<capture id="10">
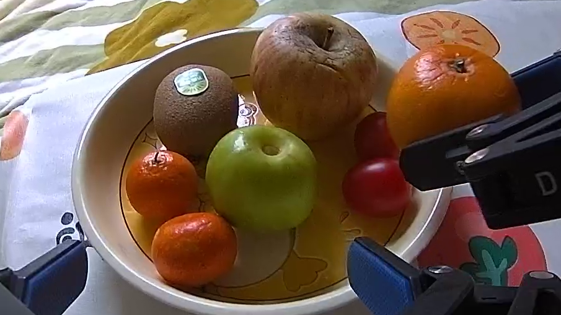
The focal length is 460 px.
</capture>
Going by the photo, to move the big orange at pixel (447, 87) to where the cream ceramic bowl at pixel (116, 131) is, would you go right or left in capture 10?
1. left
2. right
1.
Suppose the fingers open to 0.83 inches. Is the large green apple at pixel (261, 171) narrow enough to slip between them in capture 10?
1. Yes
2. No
2.
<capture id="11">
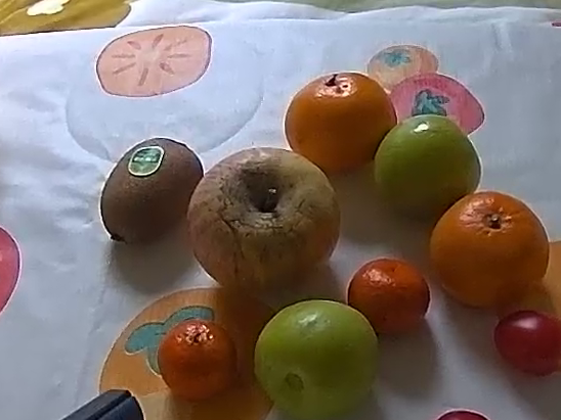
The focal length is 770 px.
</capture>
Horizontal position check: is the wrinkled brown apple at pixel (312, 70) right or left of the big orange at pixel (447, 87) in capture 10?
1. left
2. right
1.
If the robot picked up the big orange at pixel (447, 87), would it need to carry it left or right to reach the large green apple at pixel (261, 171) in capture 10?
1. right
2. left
2.
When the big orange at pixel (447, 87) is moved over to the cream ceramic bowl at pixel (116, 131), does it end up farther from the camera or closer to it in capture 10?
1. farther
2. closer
1.
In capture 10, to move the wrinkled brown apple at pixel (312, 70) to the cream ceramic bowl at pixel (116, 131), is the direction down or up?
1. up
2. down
2.
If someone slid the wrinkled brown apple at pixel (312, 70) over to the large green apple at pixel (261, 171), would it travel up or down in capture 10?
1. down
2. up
1.
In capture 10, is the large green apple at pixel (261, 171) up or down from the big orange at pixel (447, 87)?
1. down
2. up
1.
